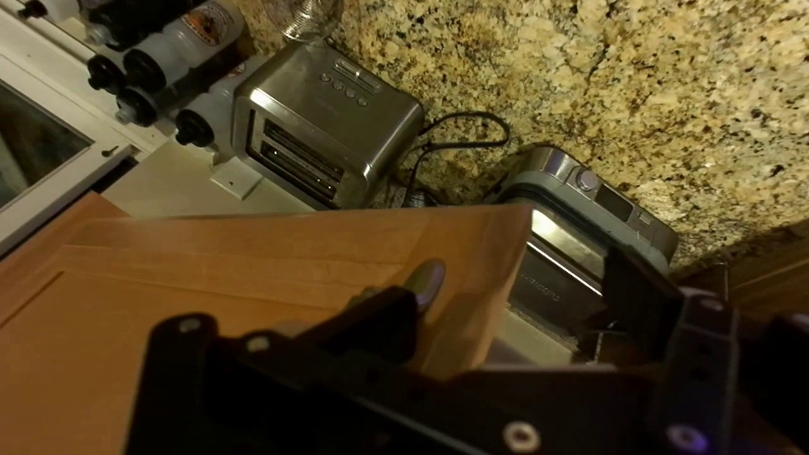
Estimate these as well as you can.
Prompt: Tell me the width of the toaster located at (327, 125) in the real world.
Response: 259 mm

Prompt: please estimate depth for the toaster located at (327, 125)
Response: 711 mm

